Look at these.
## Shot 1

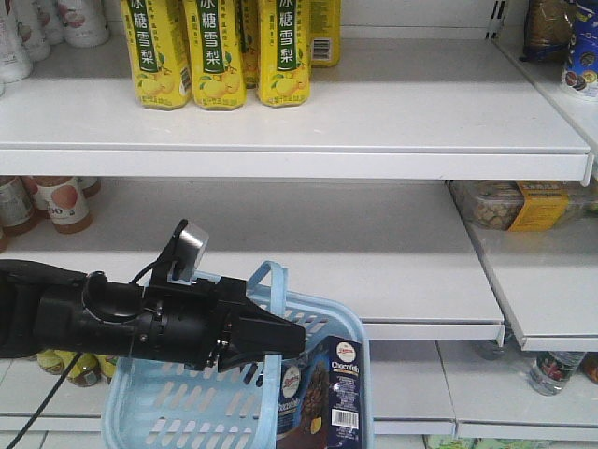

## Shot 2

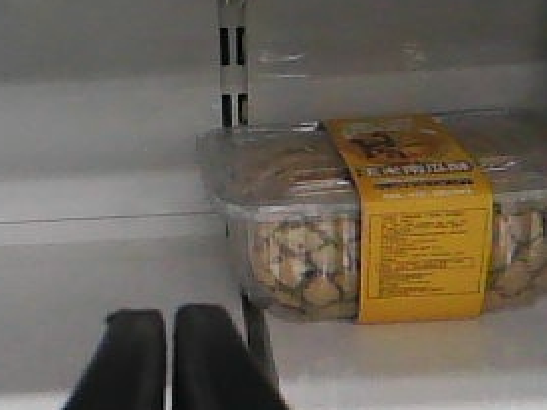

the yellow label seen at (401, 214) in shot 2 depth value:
55.1 centimetres
